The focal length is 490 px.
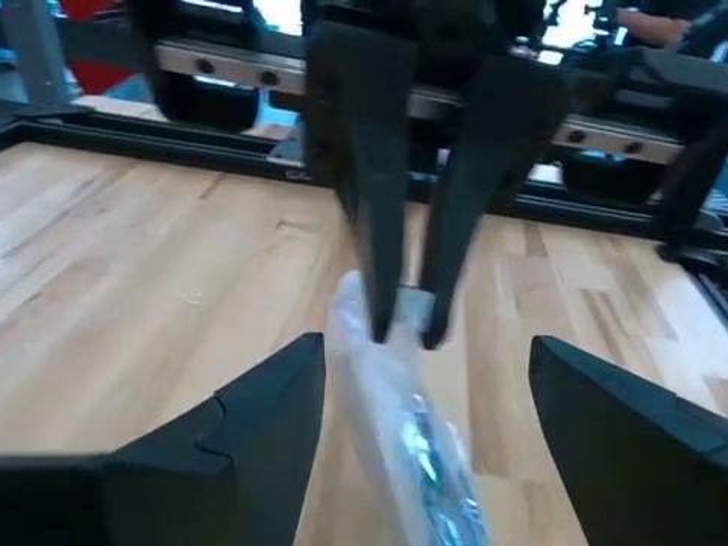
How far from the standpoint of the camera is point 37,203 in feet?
1.516

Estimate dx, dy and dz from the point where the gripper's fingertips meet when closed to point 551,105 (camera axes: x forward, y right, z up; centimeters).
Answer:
(2.5, 3.6, 6.7)

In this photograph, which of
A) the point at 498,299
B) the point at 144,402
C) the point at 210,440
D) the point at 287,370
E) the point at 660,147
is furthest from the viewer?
the point at 498,299

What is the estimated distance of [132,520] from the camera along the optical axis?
38 millimetres

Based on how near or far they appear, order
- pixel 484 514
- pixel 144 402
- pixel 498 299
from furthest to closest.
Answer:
1. pixel 498 299
2. pixel 144 402
3. pixel 484 514

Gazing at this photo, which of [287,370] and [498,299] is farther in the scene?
[498,299]

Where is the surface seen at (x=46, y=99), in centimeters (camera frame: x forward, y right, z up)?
(112.1, -70.5, 38.6)

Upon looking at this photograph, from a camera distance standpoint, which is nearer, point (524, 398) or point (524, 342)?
point (524, 398)

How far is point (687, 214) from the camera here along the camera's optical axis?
50.0cm

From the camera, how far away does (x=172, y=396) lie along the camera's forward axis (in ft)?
0.960

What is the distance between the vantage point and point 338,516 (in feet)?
0.787

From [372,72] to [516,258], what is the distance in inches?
14.45

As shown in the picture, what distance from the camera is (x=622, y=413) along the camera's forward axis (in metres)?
0.069

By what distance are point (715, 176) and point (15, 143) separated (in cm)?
74.6

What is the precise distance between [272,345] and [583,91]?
0.822ft

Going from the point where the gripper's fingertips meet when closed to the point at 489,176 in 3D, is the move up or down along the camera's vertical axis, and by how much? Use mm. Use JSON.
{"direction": "up", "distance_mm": 46}

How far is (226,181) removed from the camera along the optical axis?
0.542 metres

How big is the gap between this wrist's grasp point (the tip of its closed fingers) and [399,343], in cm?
1.6

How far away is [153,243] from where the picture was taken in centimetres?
42.8

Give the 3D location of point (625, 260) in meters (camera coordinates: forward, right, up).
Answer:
(0.482, 0.265, 0.013)

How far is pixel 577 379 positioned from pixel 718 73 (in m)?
0.116

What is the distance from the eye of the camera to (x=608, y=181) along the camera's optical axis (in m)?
0.181

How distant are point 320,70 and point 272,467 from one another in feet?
0.349

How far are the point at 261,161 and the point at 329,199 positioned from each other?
0.092 metres

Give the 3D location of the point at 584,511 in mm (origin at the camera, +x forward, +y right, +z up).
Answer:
(80, 37, -40)

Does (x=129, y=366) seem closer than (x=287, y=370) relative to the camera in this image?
No

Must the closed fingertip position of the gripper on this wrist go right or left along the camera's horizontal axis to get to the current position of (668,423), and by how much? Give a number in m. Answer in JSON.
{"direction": "right", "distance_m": 0.026}
